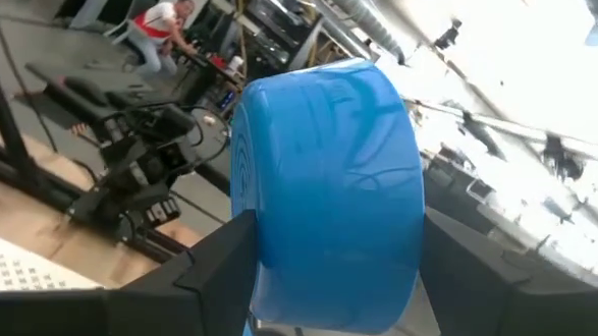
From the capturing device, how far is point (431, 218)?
9.4cm

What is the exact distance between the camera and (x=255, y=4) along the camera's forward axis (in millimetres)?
5225

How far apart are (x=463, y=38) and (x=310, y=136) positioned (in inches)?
181.76

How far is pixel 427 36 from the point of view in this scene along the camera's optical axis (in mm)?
4589

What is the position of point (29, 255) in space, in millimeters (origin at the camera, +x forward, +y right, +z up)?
(366, -298, -96)

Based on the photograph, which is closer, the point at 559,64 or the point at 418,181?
the point at 418,181

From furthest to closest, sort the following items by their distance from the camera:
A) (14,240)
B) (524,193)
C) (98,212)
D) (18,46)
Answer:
1. (524,193)
2. (18,46)
3. (98,212)
4. (14,240)

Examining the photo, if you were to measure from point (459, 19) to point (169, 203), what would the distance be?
4155 millimetres

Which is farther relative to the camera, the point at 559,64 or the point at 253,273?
the point at 559,64

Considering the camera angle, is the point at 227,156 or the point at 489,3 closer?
the point at 227,156

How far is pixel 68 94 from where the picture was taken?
919 mm

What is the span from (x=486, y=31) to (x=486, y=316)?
13.877 feet

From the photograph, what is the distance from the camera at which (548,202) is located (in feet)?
14.386

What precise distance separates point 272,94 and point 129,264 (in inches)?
26.01

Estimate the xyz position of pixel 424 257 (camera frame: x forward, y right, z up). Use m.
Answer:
(0.092, 0.035, -0.025)

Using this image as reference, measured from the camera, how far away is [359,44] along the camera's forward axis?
5.539 m

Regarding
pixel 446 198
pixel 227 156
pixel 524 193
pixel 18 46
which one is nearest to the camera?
pixel 227 156

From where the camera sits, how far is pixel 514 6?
2.933 m

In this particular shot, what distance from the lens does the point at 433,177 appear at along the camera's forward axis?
204.72 inches

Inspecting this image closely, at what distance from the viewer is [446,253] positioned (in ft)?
0.265

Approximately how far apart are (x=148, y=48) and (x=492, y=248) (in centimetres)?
450.2

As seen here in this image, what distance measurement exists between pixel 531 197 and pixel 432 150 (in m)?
1.493

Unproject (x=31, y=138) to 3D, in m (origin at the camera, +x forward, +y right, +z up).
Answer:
(0.755, -0.610, 0.066)
